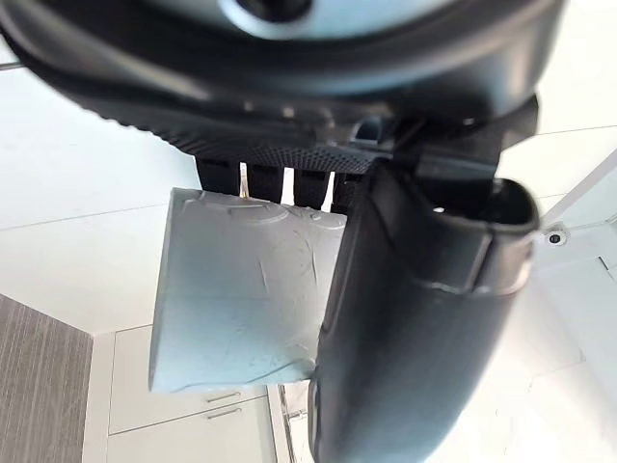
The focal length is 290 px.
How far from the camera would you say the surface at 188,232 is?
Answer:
Somewhere near 0.10 m.
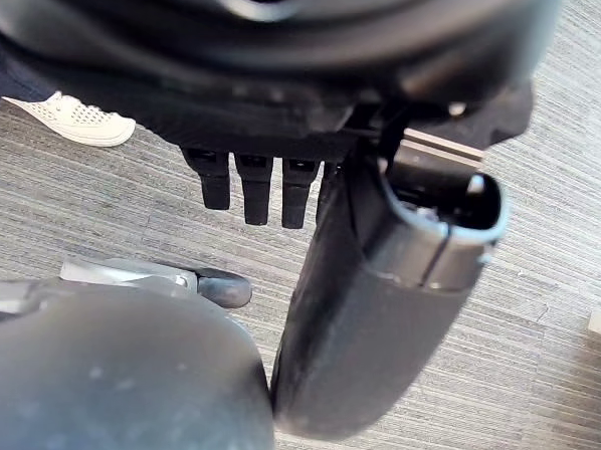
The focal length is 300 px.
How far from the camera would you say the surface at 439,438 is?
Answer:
Somewhere near 0.63 m.
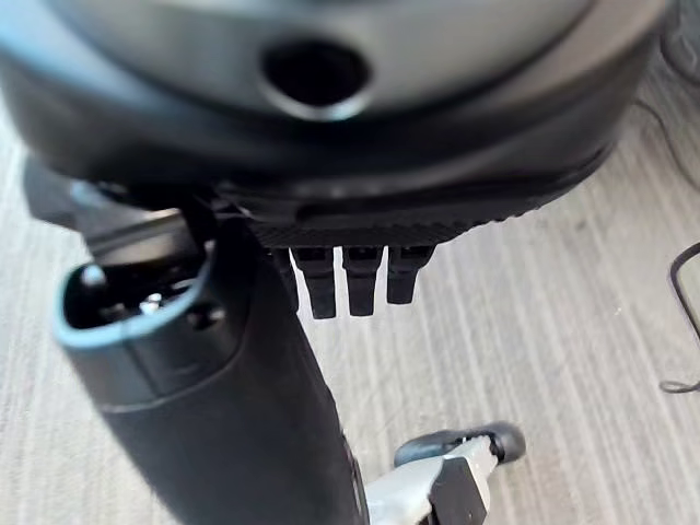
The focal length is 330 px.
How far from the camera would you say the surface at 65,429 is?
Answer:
Somewhere near 0.54 m.
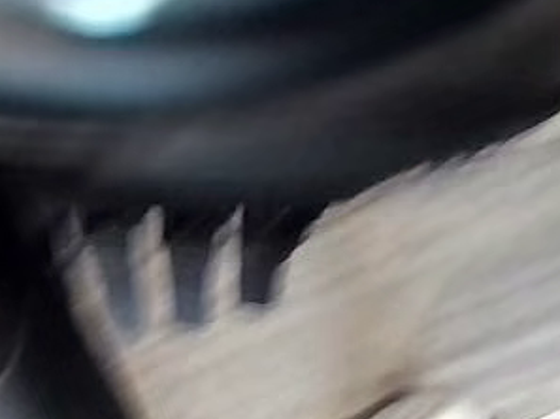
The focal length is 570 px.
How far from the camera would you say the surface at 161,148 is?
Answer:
Somewhere near 0.06 m.
